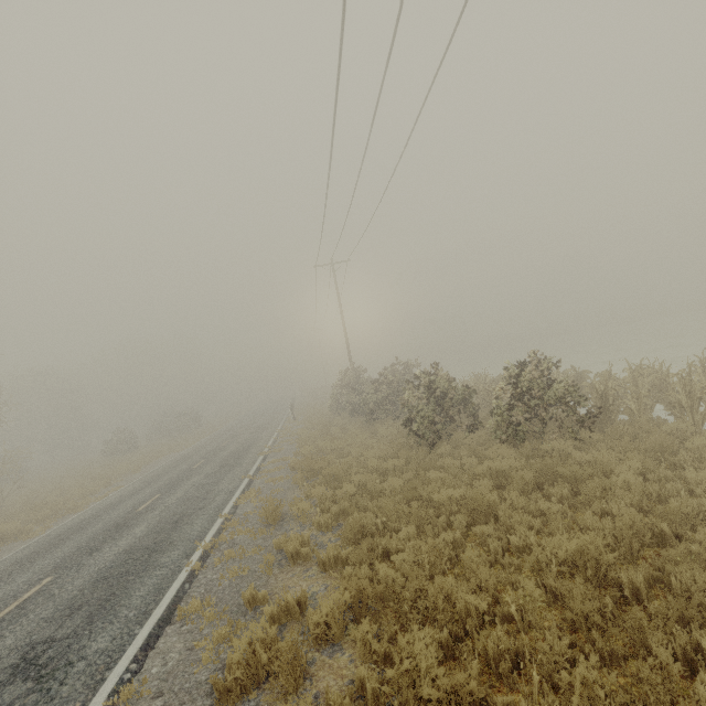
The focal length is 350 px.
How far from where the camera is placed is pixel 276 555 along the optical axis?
757 centimetres

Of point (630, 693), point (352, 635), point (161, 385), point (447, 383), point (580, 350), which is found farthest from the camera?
point (161, 385)

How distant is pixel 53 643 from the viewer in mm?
5809

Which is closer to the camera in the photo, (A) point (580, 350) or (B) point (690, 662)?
(B) point (690, 662)

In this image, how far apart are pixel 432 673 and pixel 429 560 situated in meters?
2.44

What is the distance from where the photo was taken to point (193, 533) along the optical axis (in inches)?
371

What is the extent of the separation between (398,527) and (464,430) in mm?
6574

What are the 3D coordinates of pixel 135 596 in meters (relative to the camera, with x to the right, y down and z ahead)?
(-4.20, 4.69, 6.81)

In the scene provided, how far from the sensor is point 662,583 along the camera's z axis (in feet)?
15.5

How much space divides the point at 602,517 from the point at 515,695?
328 centimetres

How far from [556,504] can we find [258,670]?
568cm

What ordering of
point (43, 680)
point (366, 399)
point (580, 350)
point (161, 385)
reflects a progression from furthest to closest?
point (161, 385), point (580, 350), point (366, 399), point (43, 680)

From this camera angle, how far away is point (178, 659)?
5137 mm

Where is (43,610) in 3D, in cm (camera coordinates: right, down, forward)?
(-607, 505, 693)

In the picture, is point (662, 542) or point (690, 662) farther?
point (662, 542)

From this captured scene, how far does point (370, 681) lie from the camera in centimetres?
379

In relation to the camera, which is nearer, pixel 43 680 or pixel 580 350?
pixel 43 680

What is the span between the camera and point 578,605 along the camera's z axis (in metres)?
3.99

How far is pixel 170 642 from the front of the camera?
18.1ft
